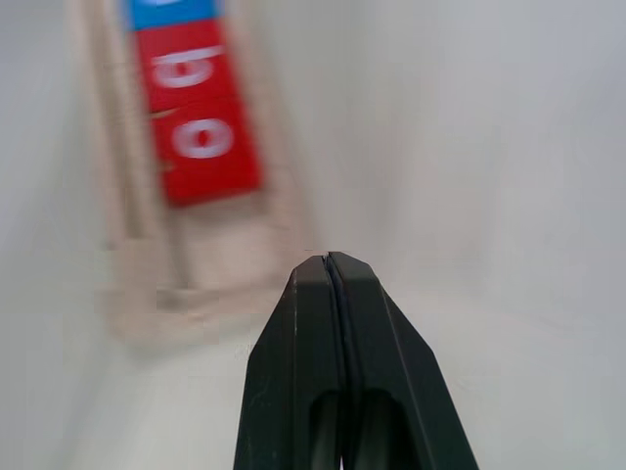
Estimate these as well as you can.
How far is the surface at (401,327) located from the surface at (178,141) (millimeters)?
95
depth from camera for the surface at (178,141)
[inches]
5.0
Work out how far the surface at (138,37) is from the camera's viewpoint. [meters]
0.131
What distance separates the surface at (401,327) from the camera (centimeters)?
6.8
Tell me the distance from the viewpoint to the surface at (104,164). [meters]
0.130
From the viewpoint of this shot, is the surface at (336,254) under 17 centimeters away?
yep
